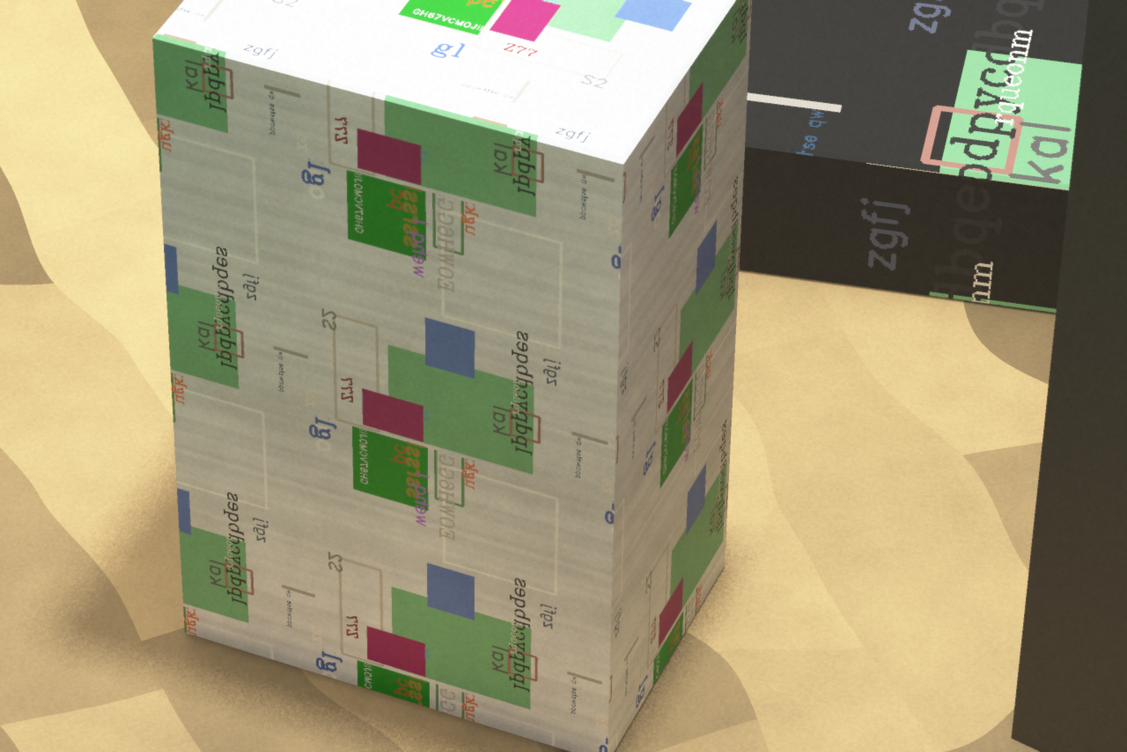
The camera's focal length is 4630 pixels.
Query: Does the surface at (789, 239) or the surface at (195, 214) sit farther from the camera?
Result: The surface at (789, 239).
Query: Give an estimate of the distance between the surface at (786, 348) and the surface at (195, 214). Use inches.
Result: 7.6 inches.
Query: Could you tell me how far apart the surface at (635, 241) and the surface at (161, 85) really are in inches?
Result: 3.7 inches.
Query: What's the depth of the surface at (161, 85) in this frame in inches?
Result: 34.3 inches.
Query: Less than 99 inches from the camera: is that where the surface at (786, 348) is?
Result: Yes.
Query: Looking at this photo, what's the depth of the surface at (303, 468) in inches?
Result: 36.1 inches.
Query: what is distance of the surface at (158, 305) to the camera
Use inches.
Result: 41.2 inches.
Query: Is the surface at (635, 241) more distant from the camera than 70 inches?
Result: No.
